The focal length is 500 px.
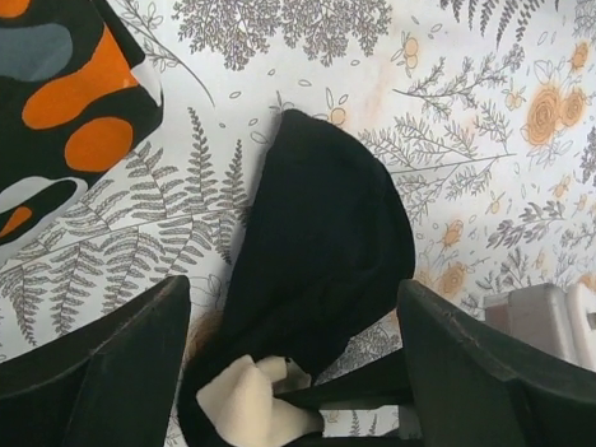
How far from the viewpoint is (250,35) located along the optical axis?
22.0 cm

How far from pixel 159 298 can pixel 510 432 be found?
8.3cm

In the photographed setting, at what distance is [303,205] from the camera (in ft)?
0.81

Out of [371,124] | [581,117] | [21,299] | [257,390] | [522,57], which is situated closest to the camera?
[21,299]

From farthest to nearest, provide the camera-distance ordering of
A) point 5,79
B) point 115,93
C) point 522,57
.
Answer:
point 522,57, point 115,93, point 5,79

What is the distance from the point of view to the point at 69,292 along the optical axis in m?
0.21

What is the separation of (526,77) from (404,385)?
0.24m

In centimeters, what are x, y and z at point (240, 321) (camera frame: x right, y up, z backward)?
(-2.9, -4.9, -24.9)

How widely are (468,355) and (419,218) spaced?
9.40 inches

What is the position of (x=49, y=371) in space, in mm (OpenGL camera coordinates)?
(-39, -23, -78)

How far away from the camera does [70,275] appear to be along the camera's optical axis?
205mm

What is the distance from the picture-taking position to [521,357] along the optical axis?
8.7 centimetres

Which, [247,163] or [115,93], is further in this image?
[247,163]

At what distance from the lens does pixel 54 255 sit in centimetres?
19.9

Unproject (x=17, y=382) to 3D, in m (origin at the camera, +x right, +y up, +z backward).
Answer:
(-0.041, -0.023, -0.071)

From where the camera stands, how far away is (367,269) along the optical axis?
0.28 m

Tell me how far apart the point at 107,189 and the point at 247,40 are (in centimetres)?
8.8

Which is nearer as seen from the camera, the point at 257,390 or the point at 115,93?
the point at 115,93

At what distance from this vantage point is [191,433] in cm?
24.6

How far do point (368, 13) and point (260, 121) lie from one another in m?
0.08

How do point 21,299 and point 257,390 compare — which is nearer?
point 21,299

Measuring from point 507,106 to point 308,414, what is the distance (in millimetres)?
241

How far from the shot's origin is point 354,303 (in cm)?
27.8
